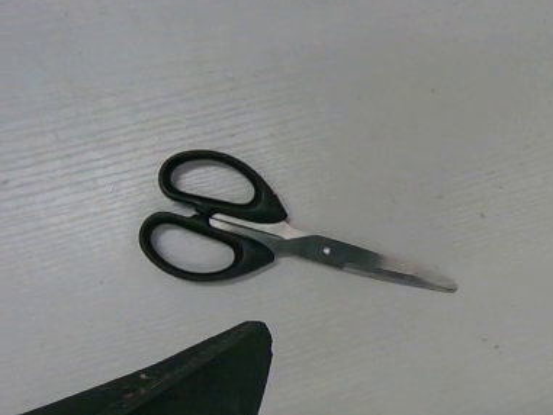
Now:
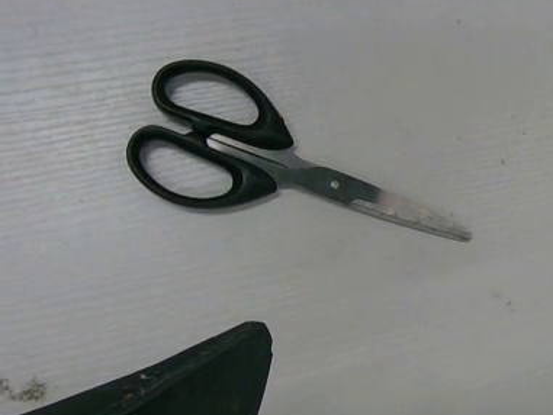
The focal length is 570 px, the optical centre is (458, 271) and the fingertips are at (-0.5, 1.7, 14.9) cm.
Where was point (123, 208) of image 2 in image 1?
[138, 287]
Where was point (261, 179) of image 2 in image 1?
[260, 250]
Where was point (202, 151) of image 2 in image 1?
[206, 230]
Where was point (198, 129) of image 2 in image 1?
[201, 211]
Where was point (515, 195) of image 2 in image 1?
[496, 245]
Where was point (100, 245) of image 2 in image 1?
[120, 322]
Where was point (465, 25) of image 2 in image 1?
[439, 92]
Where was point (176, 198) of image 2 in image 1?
[184, 274]
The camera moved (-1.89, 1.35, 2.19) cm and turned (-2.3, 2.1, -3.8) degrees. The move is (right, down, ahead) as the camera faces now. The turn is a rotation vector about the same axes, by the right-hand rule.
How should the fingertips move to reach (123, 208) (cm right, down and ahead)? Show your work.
In image 1: (138, 287)
Lens distortion: small
Corrected for the turn = (138, 287) rotated by (2.3, -2.1, 3.8) degrees = (110, 242)
Shift in y = 242 - 208 = 34 px
Pixels from centre = 242 - 271 = -29 px
Depth = (focal length × move down - pixels from centre × move ahead) / shift = (570 × 1.35 - (-29) × 2.19) / 34 = (769.5 - (-63.51)) / 34 = 833.01 / 34 = 24.5 cm
Right of the camera ≈ -14.6 cm
Down from the camera ≈ -2.8 cm
Offset = (right, down, depth) - fingertips = (-14.6, -2.8, 24.5) - (-0.5, 1.7, 14.9) = (-14.1, -4.5, 9.6) cm
Would closing now pinch that exact spot? no
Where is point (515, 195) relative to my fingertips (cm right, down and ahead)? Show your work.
In image 1: (496, 245)
Lens distortion: small
Corrected for the turn = (496, 245) rotated by (2.3, -2.1, 3.8) degrees = (478, 224)
Shift in x = 478 - 515 = -37 px
Pixels from centre = 478 - 458 = 20 px
Depth = (focal length × move right - pixels from centre × move ahead) / shift = (570 × (-1.89) - 20 × 2.19) / (-37) = (-1077.3 - 43.8) / (-37) = -1121.1 / (-37) = 30.3 cm
Right of the camera = (x - centre x) × depth / focal length = (515 - 458) × 30.3 / 570 = 3.0 cm
Down from the camera = (y - centre y) × depth / focal length = (195 - 271) × 30.3 / 570 = -4.0 cm
Offset = (right, down, depth) - fingertips = (3.0, -4.0, 30.3) - (-0.5, 1.7, 14.9) = (3.5, -5.7, 15.4) cm
Would closing now pinch that exact spot? no
